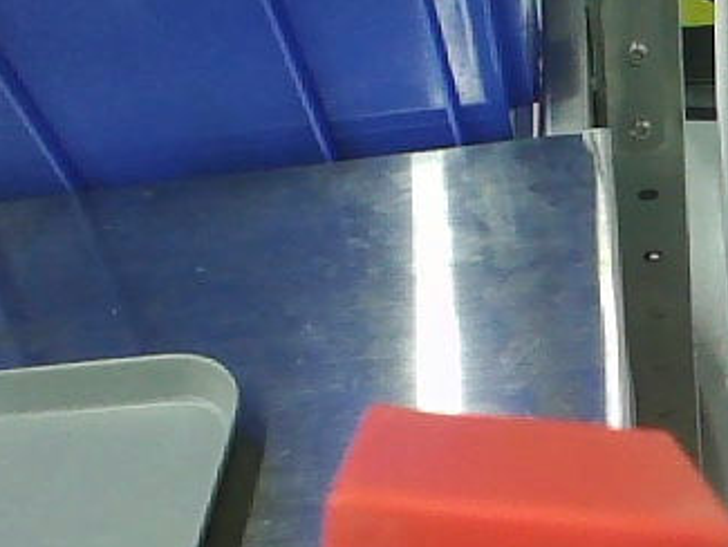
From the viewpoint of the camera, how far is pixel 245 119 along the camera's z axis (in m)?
0.558

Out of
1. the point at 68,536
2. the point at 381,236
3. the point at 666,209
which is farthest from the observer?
the point at 666,209

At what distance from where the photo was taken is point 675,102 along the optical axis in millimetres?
659

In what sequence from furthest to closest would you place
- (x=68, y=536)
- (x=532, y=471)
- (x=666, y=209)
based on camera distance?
(x=666, y=209)
(x=68, y=536)
(x=532, y=471)

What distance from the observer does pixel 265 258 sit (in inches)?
19.72

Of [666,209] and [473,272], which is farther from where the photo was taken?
[666,209]

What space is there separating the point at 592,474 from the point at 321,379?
32.6cm

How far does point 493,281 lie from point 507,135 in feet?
0.425

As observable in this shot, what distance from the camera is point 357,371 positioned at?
426 millimetres

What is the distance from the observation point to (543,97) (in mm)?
568

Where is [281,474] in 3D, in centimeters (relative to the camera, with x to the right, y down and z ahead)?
(-2.9, 7.1, 39.2)

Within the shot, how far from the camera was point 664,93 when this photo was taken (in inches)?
25.86

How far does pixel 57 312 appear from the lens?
1.663 feet

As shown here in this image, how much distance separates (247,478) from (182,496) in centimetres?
2.3

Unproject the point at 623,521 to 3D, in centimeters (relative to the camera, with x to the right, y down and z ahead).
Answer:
(2.2, 2.1, 9.1)

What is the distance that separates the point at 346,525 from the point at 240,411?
1.108 ft

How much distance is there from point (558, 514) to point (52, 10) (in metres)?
0.475

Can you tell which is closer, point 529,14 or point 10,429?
point 10,429

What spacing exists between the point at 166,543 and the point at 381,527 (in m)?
0.301

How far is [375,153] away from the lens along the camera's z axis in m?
0.566

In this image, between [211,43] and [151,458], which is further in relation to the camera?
[211,43]

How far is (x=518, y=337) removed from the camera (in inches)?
16.48

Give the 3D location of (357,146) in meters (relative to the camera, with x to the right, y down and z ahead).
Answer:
(-0.003, -0.064, 0.564)
